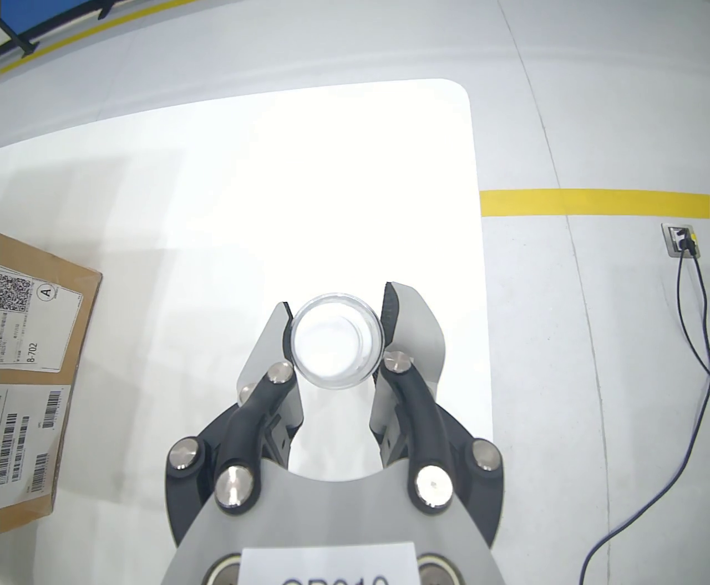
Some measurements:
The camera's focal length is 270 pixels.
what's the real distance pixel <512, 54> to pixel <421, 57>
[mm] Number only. 385
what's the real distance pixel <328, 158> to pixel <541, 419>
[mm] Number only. 880
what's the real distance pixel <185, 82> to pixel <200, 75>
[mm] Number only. 83
